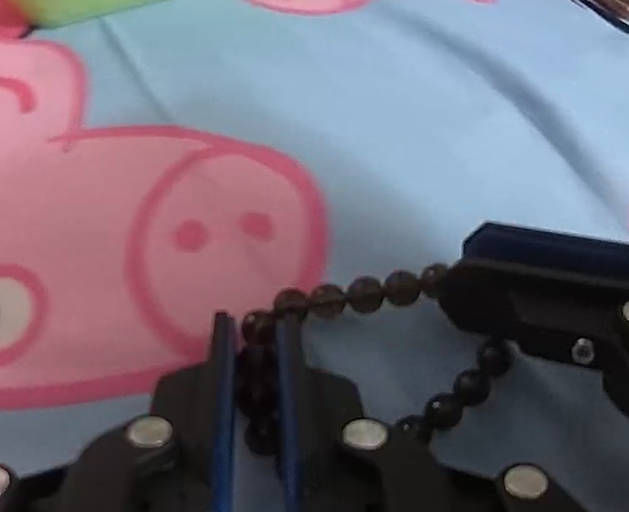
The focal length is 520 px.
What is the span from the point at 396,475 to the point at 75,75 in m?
0.19

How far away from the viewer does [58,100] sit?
0.581 ft

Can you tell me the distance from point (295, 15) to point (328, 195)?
10.8 cm

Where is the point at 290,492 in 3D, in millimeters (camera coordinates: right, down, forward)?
(-3, 37, 75)

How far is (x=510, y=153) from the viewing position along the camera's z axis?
17.6cm

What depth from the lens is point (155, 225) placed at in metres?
0.15

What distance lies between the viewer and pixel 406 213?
15.7 cm

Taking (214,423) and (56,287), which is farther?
(56,287)

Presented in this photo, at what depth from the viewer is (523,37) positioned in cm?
22.4

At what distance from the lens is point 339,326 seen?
0.13m

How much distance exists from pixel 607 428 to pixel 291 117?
14.2 cm

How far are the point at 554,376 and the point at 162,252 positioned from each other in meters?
0.11

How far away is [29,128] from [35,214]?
0.146ft

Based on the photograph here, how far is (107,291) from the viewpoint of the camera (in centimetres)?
13.3

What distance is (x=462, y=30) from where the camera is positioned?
8.66 inches

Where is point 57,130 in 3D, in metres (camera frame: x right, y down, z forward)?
(-0.092, -0.044, 0.167)

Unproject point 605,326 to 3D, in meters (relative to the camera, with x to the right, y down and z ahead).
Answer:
(0.059, 0.015, 0.092)

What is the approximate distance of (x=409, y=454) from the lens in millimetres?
76

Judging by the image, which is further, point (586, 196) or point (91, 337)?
point (586, 196)

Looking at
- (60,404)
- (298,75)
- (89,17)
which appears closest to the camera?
(60,404)

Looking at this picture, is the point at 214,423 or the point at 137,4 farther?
the point at 137,4

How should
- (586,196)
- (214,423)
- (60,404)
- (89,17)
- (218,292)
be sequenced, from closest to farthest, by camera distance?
(214,423) < (60,404) < (218,292) < (586,196) < (89,17)
